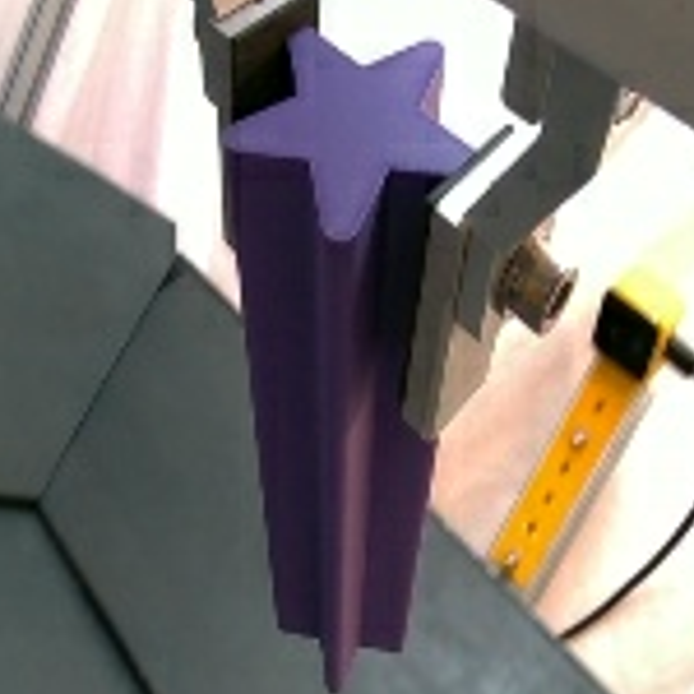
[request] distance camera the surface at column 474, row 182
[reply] 4.4 in
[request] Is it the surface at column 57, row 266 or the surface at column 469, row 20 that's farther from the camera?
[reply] The surface at column 469, row 20
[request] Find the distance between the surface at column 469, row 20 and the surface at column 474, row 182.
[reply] 26.5 in
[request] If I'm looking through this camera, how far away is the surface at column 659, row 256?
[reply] 22.3 in
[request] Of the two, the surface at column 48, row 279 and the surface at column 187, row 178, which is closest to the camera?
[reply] The surface at column 48, row 279
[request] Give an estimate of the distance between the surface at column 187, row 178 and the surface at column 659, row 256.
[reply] 19.2 in
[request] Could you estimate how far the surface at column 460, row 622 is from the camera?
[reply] 17.6 in
